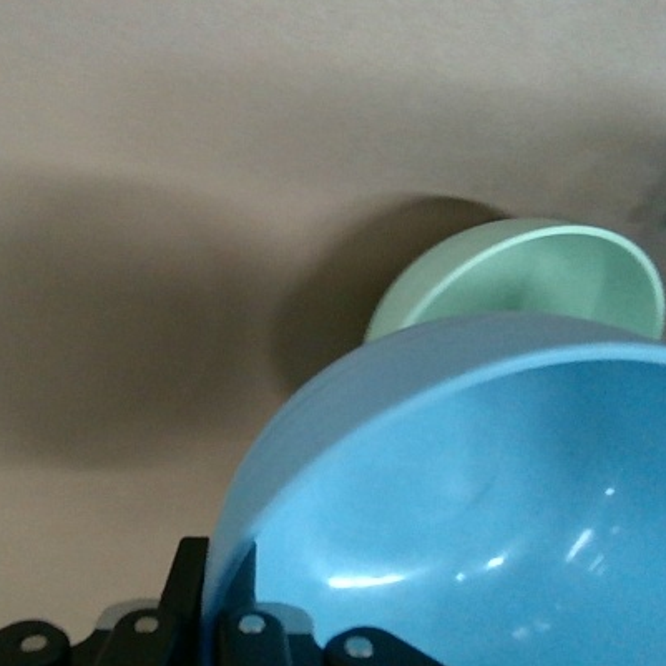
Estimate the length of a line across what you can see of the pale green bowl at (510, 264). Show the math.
Physical size ≈ 10.4 cm
Edges: (397, 279), (659, 277)
Size in the image = sqrt((659 - 397)^2 + (279 - 277)^2) = 262 px
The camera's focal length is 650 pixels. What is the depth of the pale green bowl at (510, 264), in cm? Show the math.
Depth = focal length * physical size / size in the image = 650 * 10.4 / 262 = 25.8 cm
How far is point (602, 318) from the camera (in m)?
0.28
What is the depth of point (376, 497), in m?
0.19
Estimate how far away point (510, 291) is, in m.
0.29
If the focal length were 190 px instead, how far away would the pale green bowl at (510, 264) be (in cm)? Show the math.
Depth = focal length * physical size / size in the image = 190 * 10.4 / 262 = 7.5 cm
